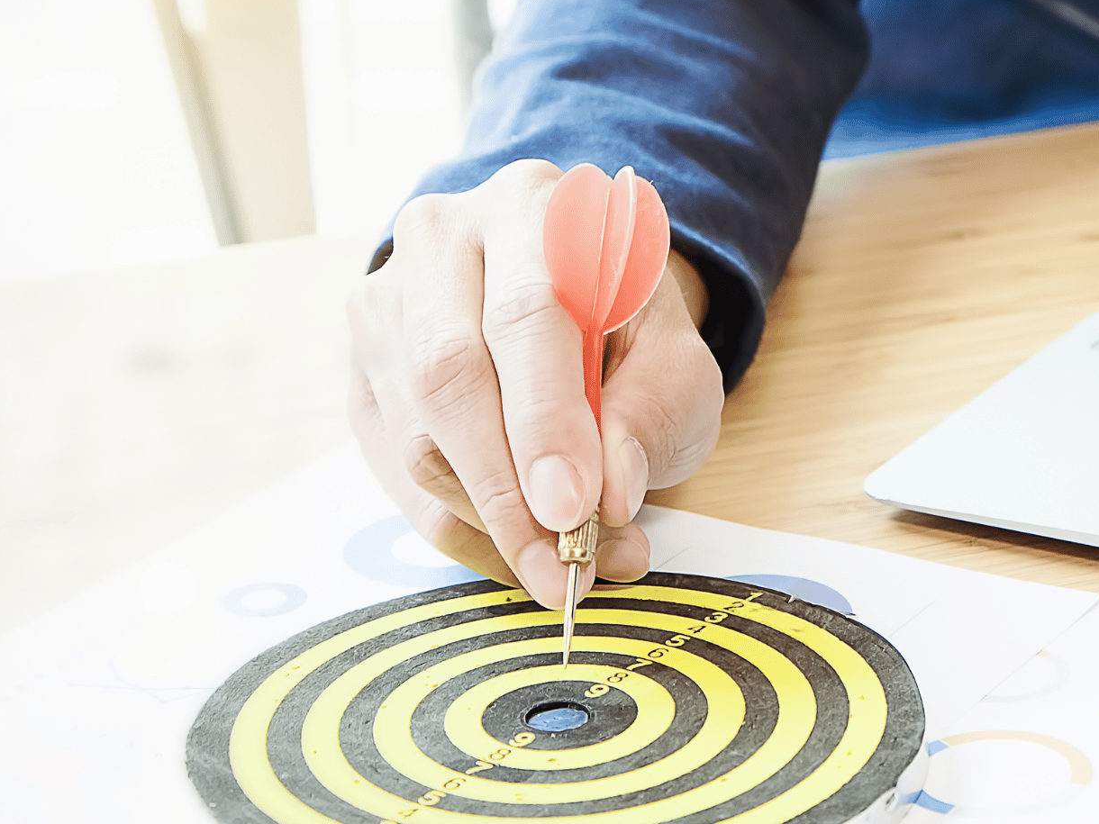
the red dart depth (from camera): 54.4 cm
the red dart actual length: 12.0 cm
